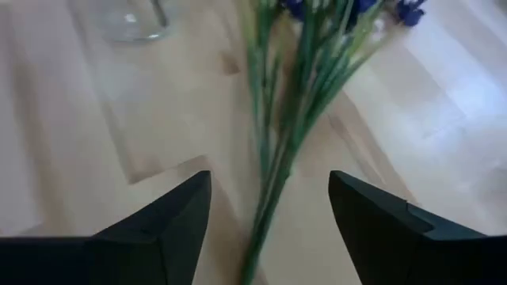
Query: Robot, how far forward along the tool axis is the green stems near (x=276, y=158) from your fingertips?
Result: 0.04 meters
